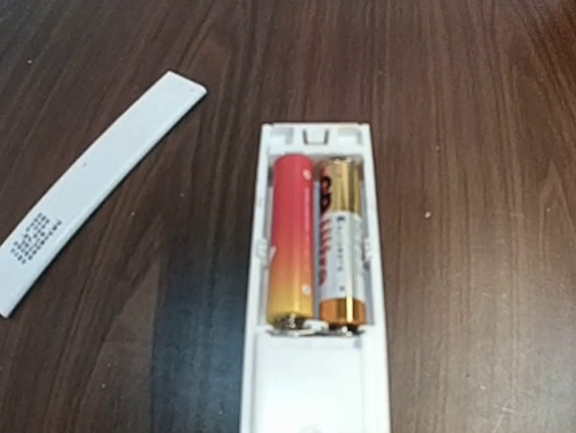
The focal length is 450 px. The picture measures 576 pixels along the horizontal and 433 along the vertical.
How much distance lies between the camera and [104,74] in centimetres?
24.6

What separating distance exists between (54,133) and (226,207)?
113mm

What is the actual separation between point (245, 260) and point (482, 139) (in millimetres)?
136

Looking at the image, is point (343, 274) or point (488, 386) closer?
point (343, 274)

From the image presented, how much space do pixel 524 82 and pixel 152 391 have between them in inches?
10.17

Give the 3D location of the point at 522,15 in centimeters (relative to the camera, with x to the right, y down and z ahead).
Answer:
(16.8, -14.8, 27.6)

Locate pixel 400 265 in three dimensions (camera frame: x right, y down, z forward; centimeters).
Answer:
(4.7, 2.0, 18.5)

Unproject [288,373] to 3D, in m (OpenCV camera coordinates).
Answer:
(0.000, 0.031, 0.085)

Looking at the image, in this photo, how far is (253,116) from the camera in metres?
0.225

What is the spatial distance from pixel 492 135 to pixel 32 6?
34.1cm

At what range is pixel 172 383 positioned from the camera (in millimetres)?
162

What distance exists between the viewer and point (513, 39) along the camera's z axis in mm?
261

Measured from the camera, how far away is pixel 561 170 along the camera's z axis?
209 mm

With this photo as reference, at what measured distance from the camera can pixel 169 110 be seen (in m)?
0.224

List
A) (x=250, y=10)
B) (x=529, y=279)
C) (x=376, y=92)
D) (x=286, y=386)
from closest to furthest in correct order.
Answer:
(x=286, y=386)
(x=529, y=279)
(x=376, y=92)
(x=250, y=10)

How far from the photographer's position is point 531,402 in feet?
0.504

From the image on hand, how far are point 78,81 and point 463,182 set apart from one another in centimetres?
22.3

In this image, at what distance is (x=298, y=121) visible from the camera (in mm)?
223

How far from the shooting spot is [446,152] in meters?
0.213

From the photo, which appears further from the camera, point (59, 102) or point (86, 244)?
point (59, 102)

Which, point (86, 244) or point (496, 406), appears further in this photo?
point (86, 244)

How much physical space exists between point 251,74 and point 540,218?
16.8 cm

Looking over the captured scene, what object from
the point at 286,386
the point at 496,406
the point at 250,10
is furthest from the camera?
the point at 250,10
